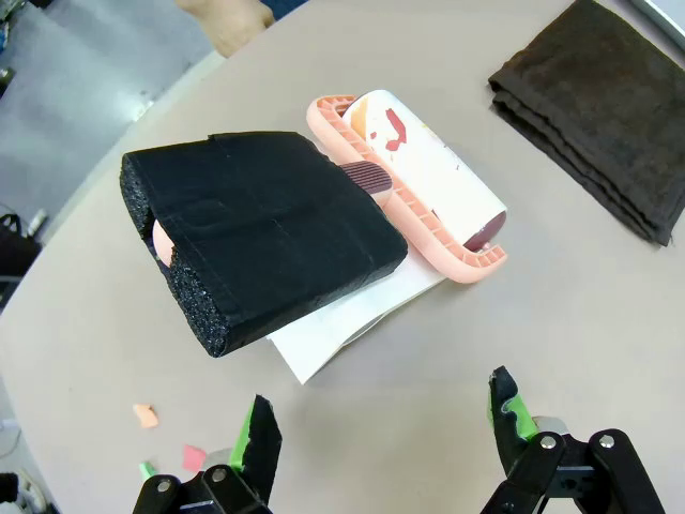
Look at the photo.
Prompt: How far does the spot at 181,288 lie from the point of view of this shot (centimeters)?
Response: 10.7 centimeters

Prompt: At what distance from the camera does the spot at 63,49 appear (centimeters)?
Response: 91.9 centimeters

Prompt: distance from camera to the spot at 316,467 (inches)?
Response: 9.1 inches

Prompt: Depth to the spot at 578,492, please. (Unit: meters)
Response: 0.073 meters

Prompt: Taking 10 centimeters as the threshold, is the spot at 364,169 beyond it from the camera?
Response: Yes

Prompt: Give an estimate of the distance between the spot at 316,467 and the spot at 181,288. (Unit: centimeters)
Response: 18.0 centimeters

